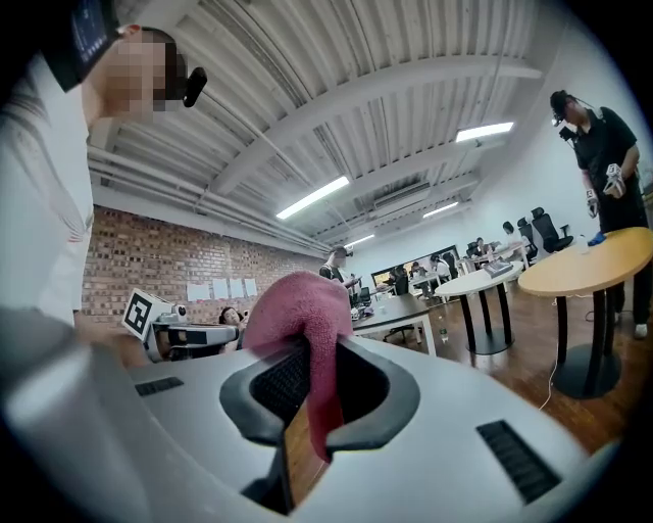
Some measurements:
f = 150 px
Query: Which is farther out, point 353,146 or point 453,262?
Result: point 453,262
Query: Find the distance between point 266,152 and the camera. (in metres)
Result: 1.48 m
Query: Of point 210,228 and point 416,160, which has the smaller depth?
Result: point 210,228
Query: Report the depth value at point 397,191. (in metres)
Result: 3.28 m
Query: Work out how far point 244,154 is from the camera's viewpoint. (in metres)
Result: 1.58 m
